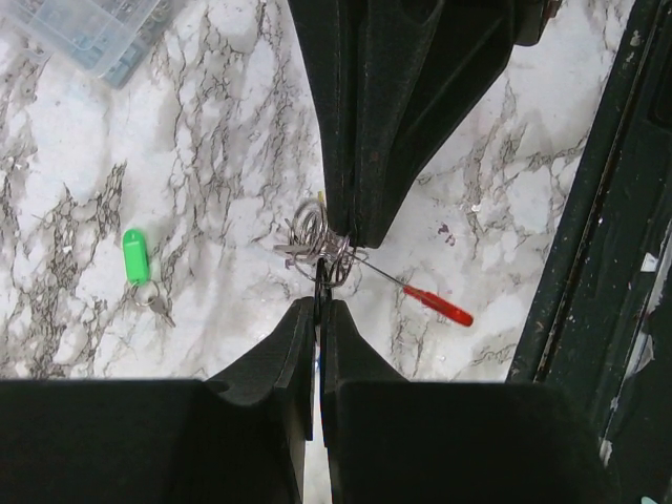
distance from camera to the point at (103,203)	14 in
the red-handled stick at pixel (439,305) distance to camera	14 in
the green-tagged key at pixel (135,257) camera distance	14 in
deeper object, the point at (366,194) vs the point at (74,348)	the point at (74,348)
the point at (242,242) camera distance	14 in
